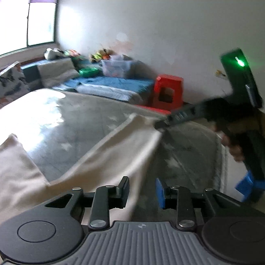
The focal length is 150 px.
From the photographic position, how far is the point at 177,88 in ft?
5.111

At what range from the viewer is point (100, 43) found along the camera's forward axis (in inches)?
82.09

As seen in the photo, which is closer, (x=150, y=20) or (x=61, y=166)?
(x=61, y=166)

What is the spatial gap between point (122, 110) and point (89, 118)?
84 millimetres

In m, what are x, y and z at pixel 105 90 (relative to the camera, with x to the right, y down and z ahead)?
(-0.284, -0.440, 1.551)

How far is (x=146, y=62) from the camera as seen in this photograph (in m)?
1.910

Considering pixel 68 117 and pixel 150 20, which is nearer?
pixel 68 117

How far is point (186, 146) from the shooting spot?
0.251m

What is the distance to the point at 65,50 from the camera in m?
2.476

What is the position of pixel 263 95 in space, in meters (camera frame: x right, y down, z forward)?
(1.569, -0.489, 1.286)

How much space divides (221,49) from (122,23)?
54.36 inches

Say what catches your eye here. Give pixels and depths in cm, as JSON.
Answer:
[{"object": "cream garment", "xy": [109, 155], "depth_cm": 22.3}, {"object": "grey star-quilted table", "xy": [76, 122], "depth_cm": 31.7}]

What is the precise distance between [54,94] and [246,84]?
1.819ft

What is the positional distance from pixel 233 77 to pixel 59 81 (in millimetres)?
2171

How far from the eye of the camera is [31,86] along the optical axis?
5.504 ft

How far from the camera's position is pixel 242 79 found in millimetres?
131

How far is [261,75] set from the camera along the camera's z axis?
3.925 ft

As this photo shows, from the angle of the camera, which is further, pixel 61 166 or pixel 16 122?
pixel 16 122
